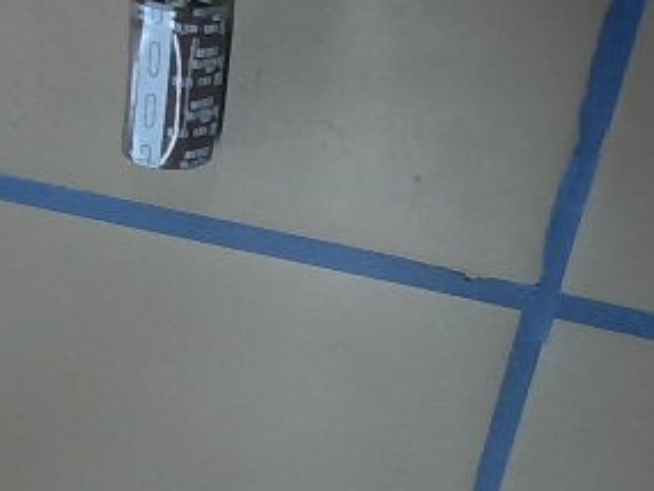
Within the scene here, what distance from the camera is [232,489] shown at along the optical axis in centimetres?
41.2

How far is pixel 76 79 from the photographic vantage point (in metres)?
0.360

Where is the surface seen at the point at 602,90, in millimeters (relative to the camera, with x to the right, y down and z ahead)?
(87, -49, 341)

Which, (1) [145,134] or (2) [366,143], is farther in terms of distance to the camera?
(2) [366,143]

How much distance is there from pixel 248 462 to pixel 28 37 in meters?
0.176

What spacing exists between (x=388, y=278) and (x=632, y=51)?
109 mm

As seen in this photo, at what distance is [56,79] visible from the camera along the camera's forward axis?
0.361m

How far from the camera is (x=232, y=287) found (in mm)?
380

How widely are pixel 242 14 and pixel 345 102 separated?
44mm

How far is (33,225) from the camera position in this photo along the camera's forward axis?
38.1 centimetres

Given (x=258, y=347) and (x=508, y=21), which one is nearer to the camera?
(x=508, y=21)

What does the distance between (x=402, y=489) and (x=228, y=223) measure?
12.3cm

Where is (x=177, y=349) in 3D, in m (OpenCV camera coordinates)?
(-0.056, 0.039, 0.392)

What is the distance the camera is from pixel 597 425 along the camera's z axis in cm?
38.3

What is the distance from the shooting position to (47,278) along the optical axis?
0.388m

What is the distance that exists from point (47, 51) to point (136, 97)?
48 mm

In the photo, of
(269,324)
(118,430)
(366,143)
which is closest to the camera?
(366,143)

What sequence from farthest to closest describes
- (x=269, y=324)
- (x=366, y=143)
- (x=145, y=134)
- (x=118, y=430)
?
(x=118, y=430), (x=269, y=324), (x=366, y=143), (x=145, y=134)

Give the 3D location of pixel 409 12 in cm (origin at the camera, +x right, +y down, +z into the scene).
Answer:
(2.6, -7.4, 33.9)

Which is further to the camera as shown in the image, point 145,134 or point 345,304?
point 345,304

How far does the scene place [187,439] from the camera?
0.406m

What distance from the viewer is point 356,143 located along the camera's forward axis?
356 millimetres

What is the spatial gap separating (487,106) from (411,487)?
14.9 cm
